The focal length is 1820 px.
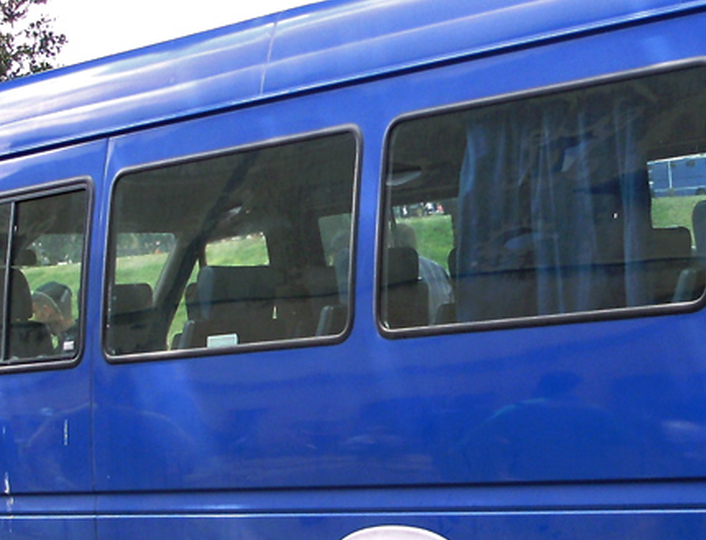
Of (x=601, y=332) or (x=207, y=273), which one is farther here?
(x=207, y=273)

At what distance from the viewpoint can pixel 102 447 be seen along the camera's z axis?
7174 mm

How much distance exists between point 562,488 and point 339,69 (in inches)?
71.4

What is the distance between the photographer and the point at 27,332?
771 centimetres

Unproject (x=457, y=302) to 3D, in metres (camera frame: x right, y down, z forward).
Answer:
(0.33, 0.11, 5.84)

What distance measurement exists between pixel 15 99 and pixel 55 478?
1727 mm

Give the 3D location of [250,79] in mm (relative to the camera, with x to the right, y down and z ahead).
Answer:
(-374, -698, 6768)

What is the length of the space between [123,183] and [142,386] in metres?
0.83

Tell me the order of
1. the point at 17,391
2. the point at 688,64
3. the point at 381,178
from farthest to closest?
1. the point at 17,391
2. the point at 381,178
3. the point at 688,64

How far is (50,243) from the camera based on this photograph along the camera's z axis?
766 cm

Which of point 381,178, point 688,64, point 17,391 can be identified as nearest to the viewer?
point 688,64

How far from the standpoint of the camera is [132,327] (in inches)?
281

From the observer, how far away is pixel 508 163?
18.9ft

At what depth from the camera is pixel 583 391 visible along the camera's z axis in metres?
5.35

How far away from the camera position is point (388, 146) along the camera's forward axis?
617cm

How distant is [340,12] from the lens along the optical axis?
649 centimetres

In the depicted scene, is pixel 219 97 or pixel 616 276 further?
pixel 219 97

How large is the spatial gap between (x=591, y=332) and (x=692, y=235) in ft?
1.45

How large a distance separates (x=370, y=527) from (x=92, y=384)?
5.54ft

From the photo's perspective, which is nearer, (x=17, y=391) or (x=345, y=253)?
(x=345, y=253)

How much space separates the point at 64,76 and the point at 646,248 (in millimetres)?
3334

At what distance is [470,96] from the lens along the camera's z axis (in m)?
5.89

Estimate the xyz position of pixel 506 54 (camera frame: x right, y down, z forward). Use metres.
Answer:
(0.49, -0.68, 5.79)
